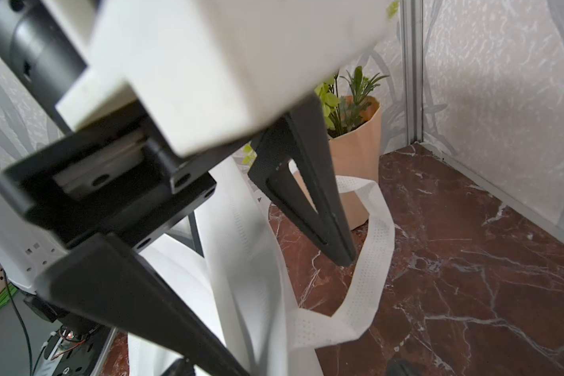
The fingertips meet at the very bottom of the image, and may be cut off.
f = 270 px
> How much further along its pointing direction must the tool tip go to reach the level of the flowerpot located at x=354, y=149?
33.2 centimetres more.
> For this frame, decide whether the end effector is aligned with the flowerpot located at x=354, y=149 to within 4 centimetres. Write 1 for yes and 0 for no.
0
